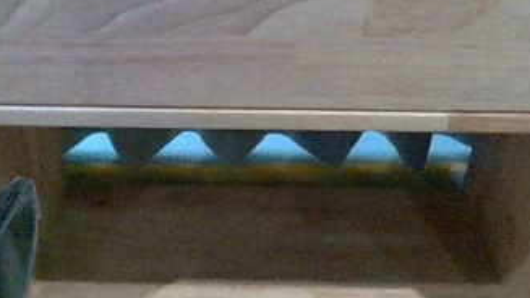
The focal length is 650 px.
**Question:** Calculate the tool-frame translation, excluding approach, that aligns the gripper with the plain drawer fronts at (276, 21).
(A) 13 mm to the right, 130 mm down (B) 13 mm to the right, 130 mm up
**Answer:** A

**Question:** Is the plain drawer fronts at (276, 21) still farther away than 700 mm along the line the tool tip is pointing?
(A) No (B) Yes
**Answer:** A

